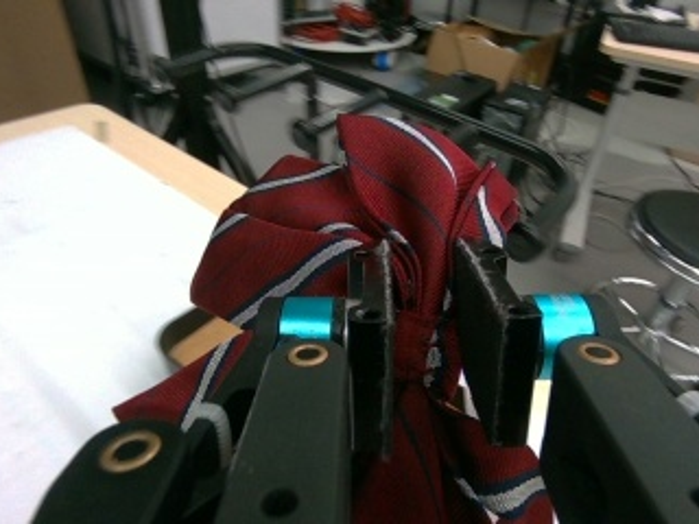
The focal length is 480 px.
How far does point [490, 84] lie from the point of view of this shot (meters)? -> 1.650 m
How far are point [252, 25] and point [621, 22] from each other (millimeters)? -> 1581 mm
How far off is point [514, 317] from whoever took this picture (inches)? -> 2.9 in
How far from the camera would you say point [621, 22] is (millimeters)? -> 1153 mm
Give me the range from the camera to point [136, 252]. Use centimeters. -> 41.4 cm
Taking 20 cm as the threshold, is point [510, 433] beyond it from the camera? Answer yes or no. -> no
